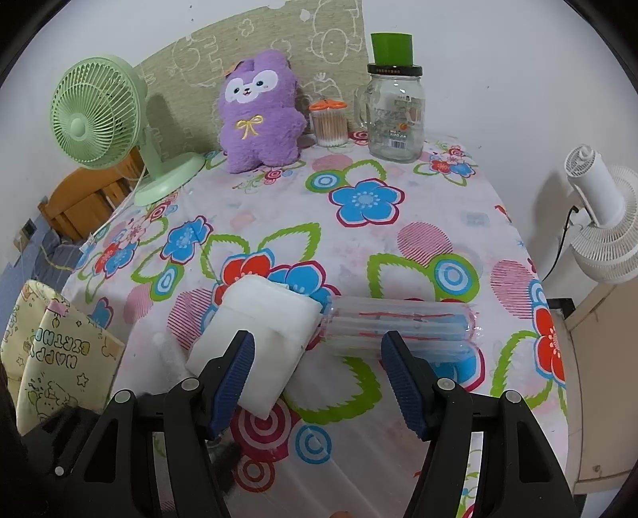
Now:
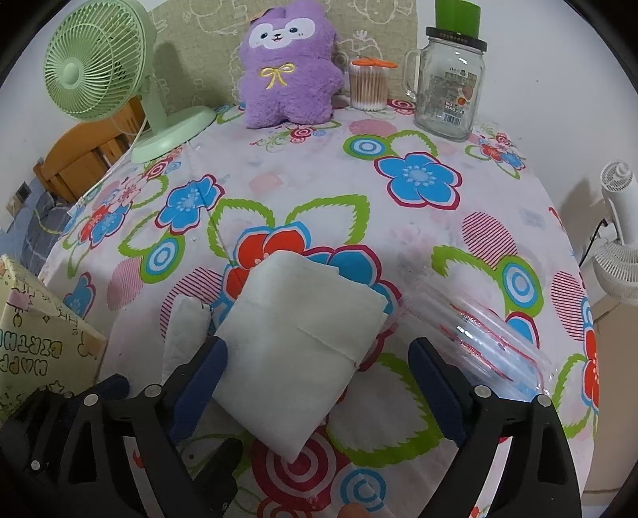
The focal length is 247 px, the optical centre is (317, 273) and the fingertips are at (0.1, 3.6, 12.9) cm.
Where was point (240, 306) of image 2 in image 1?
[221, 312]
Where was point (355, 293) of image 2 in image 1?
[298, 300]
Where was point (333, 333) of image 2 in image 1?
[285, 327]
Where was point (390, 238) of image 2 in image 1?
[334, 253]
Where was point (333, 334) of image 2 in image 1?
[285, 327]
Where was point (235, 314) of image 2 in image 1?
[218, 318]
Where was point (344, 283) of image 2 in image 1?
[291, 294]
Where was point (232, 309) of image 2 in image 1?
[216, 315]
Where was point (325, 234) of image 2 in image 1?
[285, 255]
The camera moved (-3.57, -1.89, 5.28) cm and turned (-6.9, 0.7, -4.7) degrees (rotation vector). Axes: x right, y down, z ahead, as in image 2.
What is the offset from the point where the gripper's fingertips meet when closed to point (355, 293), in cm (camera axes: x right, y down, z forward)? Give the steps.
In image 1: (298, 300)
Lens distortion: small
Corrected for the turn = (298, 300) rotated by (6.9, -0.7, 4.7) degrees = (294, 268)
Parallax in x = 294 - 355 = -61 px
Pixels from centre = 294 - 317 = -23 px
Depth = (focal length * move right - pixels from centre * move ahead) / parallax = (247 * (-3.57) - (-23) * 5.28) / (-61) = (-881.79 - (-121.44)) / (-61) = -760.35 / (-61) = 12.5 cm
Right of the camera = (x - centre x) * depth / focal length = (355 - 317) * 12.5 / 247 = 1.9 cm
Down from the camera = (y - centre y) * depth / focal length = (293 - 273) * 12.5 / 247 = 1.0 cm
From the fingertips = (right, down, depth) - fingertips = (1.9, 1.0, 12.5) - (0.1, 3.6, 12.9) = (1.8, -2.6, -0.4) cm
Would closing now pinch that exact spot? no
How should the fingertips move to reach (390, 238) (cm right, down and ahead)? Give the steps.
In image 1: (334, 253)
Lens distortion: small
Corrected for the turn = (334, 253) rotated by (6.9, -0.7, 4.7) degrees = (334, 224)
Parallax in x = 334 - 390 = -56 px
Pixels from centre = 334 - 317 = 17 px
Depth = (focal length * move right - pixels from centre * move ahead) / parallax = (247 * (-3.57) - 17 * 5.28) / (-56) = (-881.79 - 89.76) / (-56) = -971.55 / (-56) = 17.3 cm
Right of the camera ≈ 5.4 cm
Down from the camera ≈ -2.5 cm
From the fingertips = (right, down, depth) - fingertips = (5.4, -2.5, 17.3) - (0.1, 3.6, 12.9) = (5.3, -6.1, 4.4) cm
Would closing now pinch that exact spot? no
